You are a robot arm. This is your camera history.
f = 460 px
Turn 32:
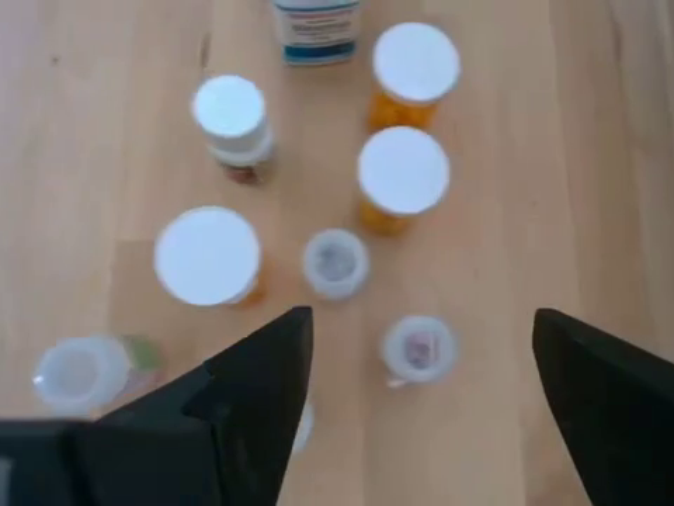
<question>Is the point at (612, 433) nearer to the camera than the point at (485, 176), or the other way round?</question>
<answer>The point at (612, 433) is in front.</answer>
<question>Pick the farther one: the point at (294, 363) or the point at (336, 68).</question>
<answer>My answer is the point at (336, 68).</answer>
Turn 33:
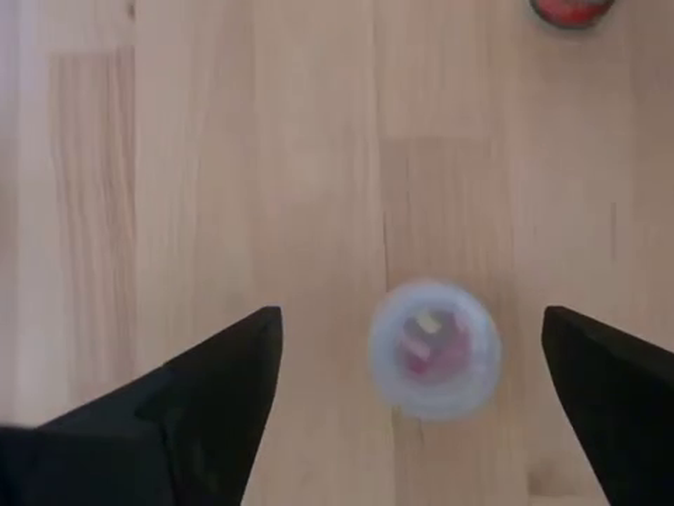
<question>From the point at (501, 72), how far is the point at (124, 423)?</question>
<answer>roughly 0.160 m</answer>
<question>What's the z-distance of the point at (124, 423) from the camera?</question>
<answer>Around 0.059 m.</answer>
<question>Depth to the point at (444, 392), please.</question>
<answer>0.104 m or so.</answer>
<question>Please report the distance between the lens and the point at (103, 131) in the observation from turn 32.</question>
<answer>Roughly 0.283 m.</answer>
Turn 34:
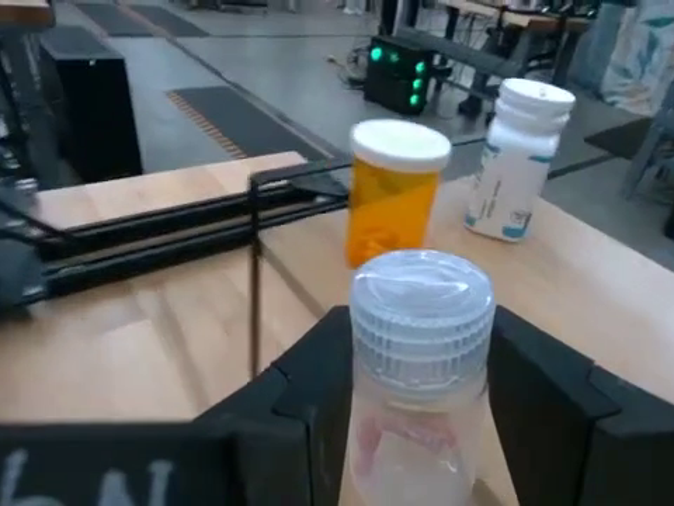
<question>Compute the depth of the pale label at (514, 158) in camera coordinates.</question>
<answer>The depth is 0.243 m.</answer>
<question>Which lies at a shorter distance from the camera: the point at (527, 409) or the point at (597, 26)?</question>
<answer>Going with the point at (527, 409).</answer>
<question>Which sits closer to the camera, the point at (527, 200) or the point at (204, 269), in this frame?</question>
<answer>The closer one is the point at (527, 200).</answer>
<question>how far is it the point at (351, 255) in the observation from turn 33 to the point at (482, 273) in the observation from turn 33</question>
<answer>I get 0.047 m.</answer>
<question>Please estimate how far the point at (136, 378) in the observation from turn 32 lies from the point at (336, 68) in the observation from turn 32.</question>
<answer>My estimate is 0.214 m.</answer>
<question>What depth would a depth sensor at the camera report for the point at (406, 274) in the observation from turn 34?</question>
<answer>0.108 m from the camera.</answer>
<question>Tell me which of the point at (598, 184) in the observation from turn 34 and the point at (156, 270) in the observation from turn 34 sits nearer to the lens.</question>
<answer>The closer one is the point at (156, 270) in the observation from turn 34.</answer>
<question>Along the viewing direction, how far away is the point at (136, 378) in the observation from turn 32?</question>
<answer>0.227 m.</answer>
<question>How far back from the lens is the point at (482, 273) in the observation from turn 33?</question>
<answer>The depth is 0.158 m.</answer>
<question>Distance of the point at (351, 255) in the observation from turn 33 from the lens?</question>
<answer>Close to 0.166 m.</answer>
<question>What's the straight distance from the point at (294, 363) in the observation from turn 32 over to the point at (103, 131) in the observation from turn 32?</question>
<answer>Just about 0.249 m.</answer>
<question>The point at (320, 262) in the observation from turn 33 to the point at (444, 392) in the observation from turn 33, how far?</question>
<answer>Close to 0.077 m.</answer>
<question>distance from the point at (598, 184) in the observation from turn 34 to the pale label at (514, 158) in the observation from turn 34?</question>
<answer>About 3.421 m.</answer>
